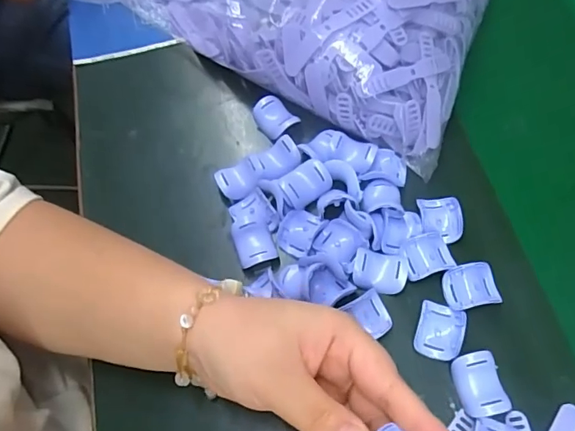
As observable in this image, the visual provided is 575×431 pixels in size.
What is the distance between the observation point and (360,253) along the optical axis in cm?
35.6

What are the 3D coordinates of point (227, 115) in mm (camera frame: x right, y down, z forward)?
(-55, -93, 450)

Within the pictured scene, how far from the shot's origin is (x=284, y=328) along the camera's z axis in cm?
25.0

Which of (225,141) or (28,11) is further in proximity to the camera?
(28,11)

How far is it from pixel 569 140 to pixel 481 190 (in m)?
0.391

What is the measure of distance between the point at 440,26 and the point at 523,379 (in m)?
0.294

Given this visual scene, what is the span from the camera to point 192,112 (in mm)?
456

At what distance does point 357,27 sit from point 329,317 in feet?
0.791

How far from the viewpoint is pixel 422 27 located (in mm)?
411

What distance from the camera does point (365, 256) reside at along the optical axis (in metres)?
0.355

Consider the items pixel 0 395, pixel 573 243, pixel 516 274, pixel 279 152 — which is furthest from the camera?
pixel 573 243

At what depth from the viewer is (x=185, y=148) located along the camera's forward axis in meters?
0.429

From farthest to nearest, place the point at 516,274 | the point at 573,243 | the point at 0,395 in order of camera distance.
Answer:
the point at 573,243 → the point at 516,274 → the point at 0,395

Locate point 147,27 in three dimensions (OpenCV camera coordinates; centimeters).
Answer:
(-14.3, -19.4, 50.2)

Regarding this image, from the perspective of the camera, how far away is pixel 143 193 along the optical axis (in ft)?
1.375

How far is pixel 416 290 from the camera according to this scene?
35.8cm

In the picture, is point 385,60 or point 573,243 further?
point 573,243

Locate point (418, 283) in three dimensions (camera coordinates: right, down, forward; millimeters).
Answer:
(98, 51, 357)

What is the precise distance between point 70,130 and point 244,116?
0.615m

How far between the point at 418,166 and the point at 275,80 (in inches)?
5.65

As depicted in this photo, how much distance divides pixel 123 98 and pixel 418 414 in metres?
0.465

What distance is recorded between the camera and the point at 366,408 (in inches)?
9.56

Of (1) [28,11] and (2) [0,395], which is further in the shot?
(1) [28,11]
